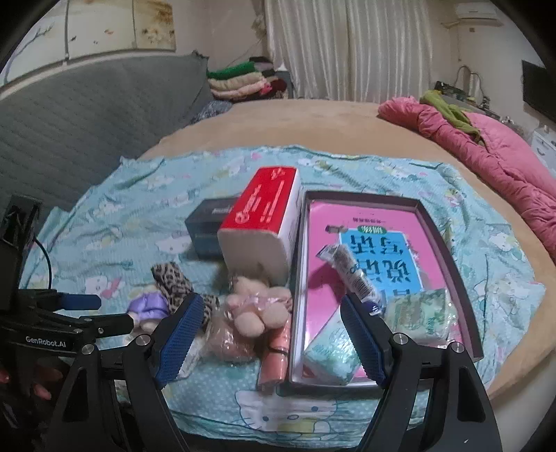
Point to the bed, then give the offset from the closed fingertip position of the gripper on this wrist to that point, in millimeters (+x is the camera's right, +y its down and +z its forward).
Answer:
(278,117), offset (23, -640, 828)

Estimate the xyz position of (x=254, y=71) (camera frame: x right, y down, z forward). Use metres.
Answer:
(-0.169, -1.460, 1.466)

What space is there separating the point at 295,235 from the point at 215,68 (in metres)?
2.738

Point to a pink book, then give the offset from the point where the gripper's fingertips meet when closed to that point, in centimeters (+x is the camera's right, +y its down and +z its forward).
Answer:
(378, 247), offset (15.4, -2.3, 16.3)

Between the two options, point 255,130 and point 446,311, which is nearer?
point 446,311

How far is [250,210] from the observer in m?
0.248

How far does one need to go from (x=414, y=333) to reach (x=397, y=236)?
0.616 feet

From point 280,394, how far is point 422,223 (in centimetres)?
34.6

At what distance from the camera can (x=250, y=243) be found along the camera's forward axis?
229 millimetres

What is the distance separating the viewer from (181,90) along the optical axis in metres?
1.084

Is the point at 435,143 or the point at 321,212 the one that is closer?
the point at 321,212

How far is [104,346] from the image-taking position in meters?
0.196

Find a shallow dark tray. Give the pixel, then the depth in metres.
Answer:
(448, 256), 0.234 metres

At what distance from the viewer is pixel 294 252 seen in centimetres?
29.7

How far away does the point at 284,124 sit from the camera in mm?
834

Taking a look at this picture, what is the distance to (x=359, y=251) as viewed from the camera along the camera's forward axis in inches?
11.36

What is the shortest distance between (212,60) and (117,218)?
8.529ft

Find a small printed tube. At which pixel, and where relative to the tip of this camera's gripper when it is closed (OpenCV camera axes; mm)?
(353, 274), offset (83, 2, 85)

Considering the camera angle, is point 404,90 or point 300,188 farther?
point 404,90

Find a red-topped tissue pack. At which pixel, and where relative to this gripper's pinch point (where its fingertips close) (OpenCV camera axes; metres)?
[263,222], offset (-0.012, -0.053, 0.098)

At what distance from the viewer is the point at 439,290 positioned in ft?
0.521

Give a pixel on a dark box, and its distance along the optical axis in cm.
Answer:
(208, 228), 28.7 cm

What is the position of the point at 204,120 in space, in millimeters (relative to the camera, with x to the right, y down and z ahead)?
(-426, -726, 1130)
